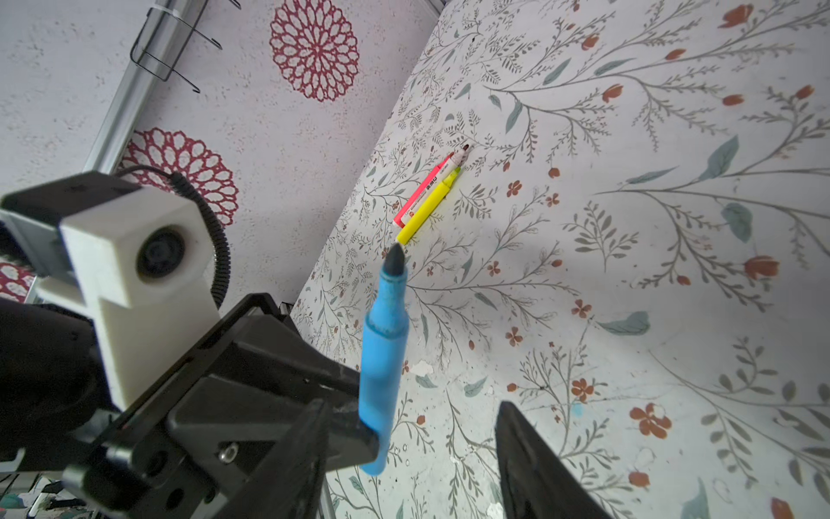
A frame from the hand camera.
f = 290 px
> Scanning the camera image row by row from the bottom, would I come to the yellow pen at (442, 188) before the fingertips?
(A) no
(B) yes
(A) no
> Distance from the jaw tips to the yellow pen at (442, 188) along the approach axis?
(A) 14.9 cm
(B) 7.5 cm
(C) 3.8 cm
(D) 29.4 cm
(D) 29.4 cm
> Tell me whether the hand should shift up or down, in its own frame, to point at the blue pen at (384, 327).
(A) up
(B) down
(A) up
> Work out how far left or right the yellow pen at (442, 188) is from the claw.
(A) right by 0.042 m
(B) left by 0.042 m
(A) right by 0.042 m
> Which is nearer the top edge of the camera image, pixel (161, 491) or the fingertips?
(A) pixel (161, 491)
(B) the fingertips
(B) the fingertips
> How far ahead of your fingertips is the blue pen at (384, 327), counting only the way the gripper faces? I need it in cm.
0.6 cm
